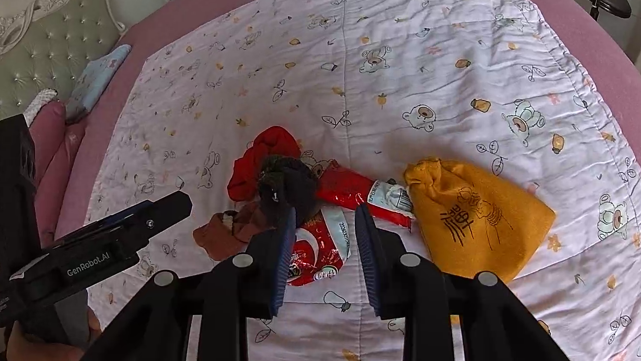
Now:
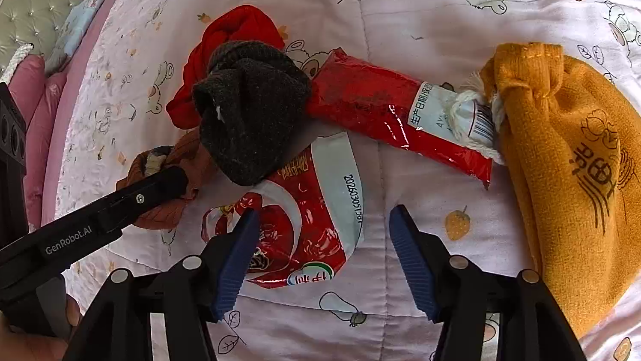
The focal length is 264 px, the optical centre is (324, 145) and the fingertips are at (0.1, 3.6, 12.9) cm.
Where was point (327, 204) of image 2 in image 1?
[332, 237]
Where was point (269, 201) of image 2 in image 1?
[300, 238]
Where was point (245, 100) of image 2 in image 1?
[286, 190]
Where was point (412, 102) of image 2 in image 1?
[369, 191]
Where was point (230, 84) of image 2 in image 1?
[279, 180]
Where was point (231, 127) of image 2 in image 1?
[281, 203]
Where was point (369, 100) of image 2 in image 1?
[349, 190]
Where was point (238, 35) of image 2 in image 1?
[277, 149]
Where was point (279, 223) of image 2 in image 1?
[306, 249]
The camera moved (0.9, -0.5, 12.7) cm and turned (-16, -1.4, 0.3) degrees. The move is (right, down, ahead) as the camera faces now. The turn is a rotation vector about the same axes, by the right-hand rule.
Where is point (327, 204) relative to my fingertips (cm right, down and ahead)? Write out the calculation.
Same point in image 1: (332, 237)
Lens distortion: too large to triangulate
Depth by eye ≈ 11.0 cm
Right of the camera = (x - centre x) * depth / focal length = (327 - 324) * 11.0 / 264 = 0.1 cm
Down from the camera = (y - centre y) * depth / focal length = (204 - 145) * 11.0 / 264 = 2.5 cm
From the fingertips = (right, down, depth) - fingertips = (0.1, 2.5, 11.0) - (0.1, 3.6, 12.9) = (0.0, -1.1, -1.9) cm
Between the fingers? maybe
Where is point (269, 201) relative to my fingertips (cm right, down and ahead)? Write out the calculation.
Same point in image 1: (300, 238)
Lens distortion: too large to triangulate
Depth by eye ≈ 11.9 cm
Right of the camera = (x - centre x) * depth / focal length = (269 - 324) * 11.9 / 264 = -2.5 cm
Down from the camera = (y - centre y) * depth / focal length = (201 - 145) * 11.9 / 264 = 2.5 cm
From the fingertips = (right, down, depth) - fingertips = (-2.5, 2.5, 11.9) - (0.1, 3.6, 12.9) = (-2.6, -1.1, -1.0) cm
Between the fingers? maybe
